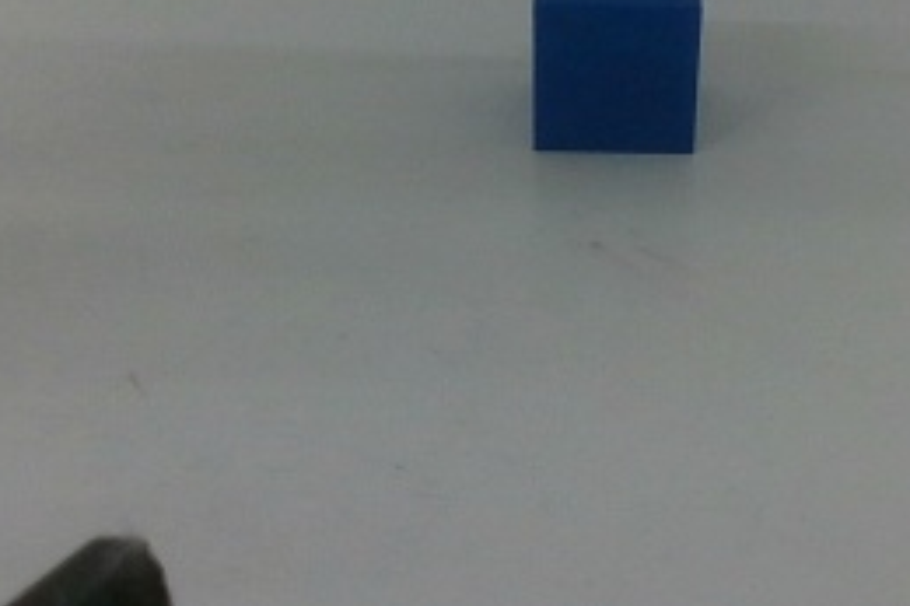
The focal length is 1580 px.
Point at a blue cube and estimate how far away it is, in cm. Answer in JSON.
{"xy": [614, 43], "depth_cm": 47.3}
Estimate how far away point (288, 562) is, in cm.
33.9
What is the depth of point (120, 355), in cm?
40.1
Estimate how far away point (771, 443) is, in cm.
37.5
